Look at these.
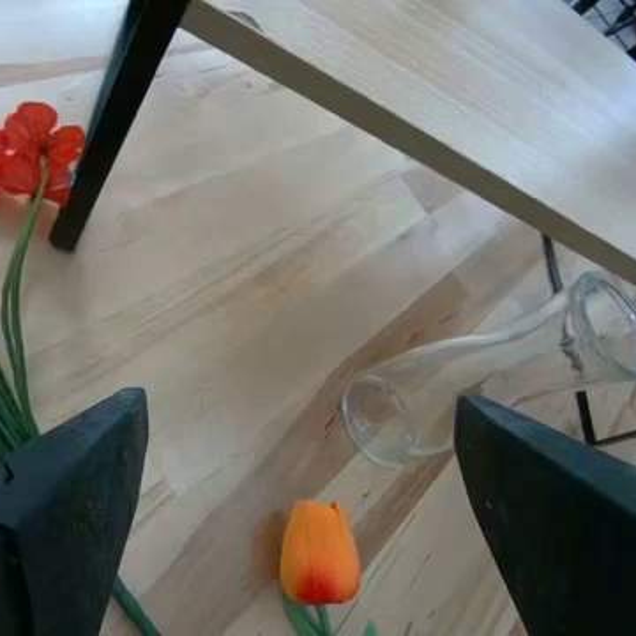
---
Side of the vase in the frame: right.
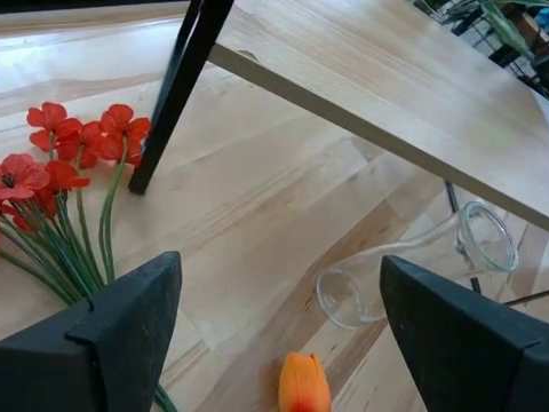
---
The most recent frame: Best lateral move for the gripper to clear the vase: left.
